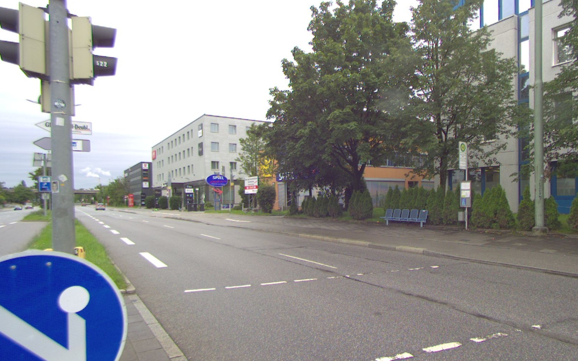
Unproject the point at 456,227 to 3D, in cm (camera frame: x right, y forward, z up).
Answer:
(703, 1488, -190)

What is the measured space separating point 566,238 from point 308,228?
10.5 m

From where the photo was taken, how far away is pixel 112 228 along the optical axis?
810 inches

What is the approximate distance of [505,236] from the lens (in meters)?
11.8

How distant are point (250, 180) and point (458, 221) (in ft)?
75.8

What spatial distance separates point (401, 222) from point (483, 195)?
4304 mm

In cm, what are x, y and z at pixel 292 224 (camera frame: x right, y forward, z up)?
(22, 2005, -231)

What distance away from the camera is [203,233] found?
17395 millimetres

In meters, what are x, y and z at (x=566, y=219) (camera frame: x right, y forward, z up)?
(9.30, 11.61, -1.26)

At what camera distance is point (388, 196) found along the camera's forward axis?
61.4 feet

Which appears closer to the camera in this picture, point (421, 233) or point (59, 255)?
point (59, 255)

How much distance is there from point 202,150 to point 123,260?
54952 millimetres

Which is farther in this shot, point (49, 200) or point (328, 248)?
point (328, 248)

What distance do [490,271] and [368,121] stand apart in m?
15.3

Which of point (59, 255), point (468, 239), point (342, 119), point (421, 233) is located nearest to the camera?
point (59, 255)

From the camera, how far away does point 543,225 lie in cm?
1210

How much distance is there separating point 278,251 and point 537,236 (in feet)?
27.7

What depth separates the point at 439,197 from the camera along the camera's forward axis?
16.0 metres

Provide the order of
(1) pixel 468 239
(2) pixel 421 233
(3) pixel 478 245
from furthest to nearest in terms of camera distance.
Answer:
(2) pixel 421 233, (1) pixel 468 239, (3) pixel 478 245

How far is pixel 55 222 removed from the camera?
3.49m

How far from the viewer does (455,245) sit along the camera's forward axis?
1076cm

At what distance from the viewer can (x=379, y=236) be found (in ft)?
45.0

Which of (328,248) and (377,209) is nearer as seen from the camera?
(328,248)
